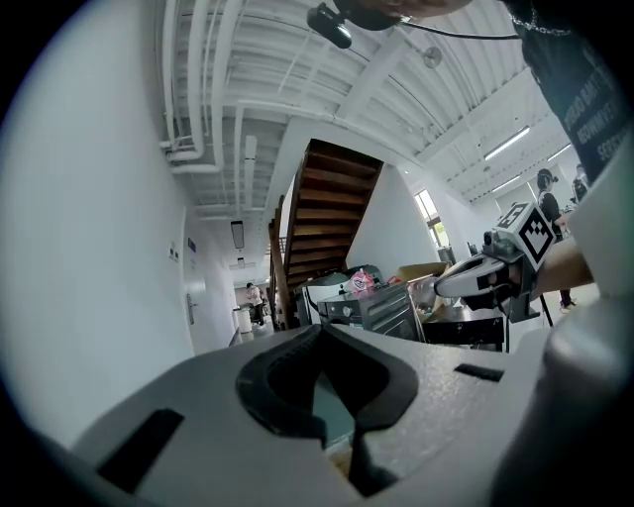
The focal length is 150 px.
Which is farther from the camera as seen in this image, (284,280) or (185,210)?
(284,280)

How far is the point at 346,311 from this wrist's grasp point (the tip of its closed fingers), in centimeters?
85.8

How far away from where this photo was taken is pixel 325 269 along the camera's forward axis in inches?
116.32

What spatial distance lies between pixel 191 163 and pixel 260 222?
1927 millimetres

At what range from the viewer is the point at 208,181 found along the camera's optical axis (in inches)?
63.89

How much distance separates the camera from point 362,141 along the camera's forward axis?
1.408 meters

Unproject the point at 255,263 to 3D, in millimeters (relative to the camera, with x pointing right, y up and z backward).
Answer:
(-2167, -425, -4935)

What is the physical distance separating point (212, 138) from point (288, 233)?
1511 mm

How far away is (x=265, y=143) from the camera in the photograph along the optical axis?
1.435 meters

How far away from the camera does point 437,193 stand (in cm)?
200.6

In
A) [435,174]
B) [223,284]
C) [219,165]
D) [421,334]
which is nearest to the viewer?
[421,334]

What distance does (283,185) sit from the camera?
191.6cm

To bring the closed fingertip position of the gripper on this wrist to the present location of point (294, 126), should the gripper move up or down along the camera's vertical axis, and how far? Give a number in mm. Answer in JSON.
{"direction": "up", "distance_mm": 1209}

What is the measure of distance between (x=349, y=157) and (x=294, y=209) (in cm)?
101.3

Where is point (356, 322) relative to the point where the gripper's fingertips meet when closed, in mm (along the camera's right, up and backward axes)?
(219, -369, -720)

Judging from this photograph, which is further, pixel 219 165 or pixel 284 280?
pixel 284 280

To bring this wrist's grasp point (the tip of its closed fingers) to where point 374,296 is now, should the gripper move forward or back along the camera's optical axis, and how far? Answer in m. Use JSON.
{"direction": "forward", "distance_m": 0.767}

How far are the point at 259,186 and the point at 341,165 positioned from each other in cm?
123.9

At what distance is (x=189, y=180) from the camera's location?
1451mm

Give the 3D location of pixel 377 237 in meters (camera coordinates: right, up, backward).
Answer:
(0.962, 0.233, -2.304)

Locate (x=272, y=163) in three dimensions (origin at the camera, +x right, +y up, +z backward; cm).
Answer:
(-58.9, 115.1, -175.7)

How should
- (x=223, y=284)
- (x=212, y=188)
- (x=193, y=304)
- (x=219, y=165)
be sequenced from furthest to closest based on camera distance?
1. (x=223, y=284)
2. (x=212, y=188)
3. (x=193, y=304)
4. (x=219, y=165)

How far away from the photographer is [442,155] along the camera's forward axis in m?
1.944

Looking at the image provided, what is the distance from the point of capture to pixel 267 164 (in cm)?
175.5

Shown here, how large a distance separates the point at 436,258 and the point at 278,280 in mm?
2408

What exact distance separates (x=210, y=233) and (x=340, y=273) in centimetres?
278.3

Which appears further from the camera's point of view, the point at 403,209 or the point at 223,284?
the point at 223,284
